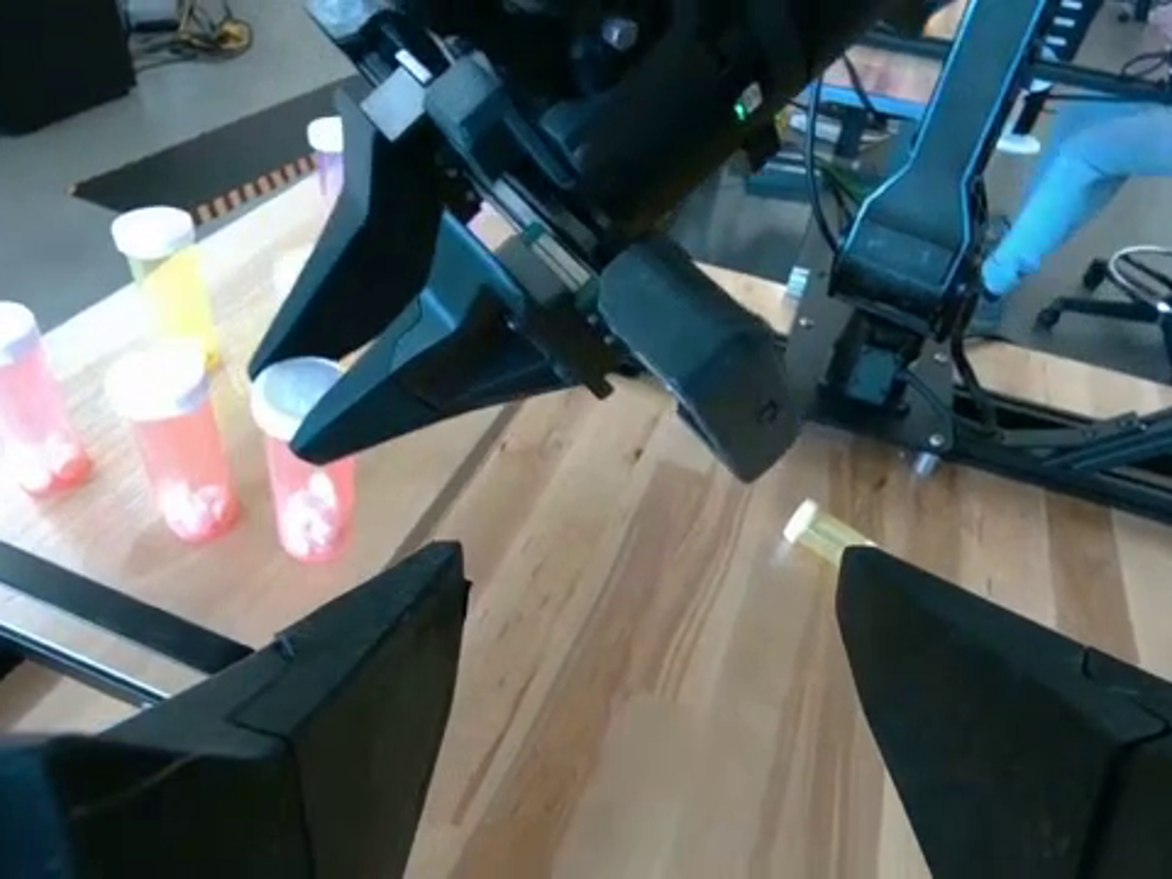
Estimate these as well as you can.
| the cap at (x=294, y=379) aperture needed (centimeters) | 2 |
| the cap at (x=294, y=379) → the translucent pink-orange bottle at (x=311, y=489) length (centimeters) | 4 |
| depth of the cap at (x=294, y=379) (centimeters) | 21 |
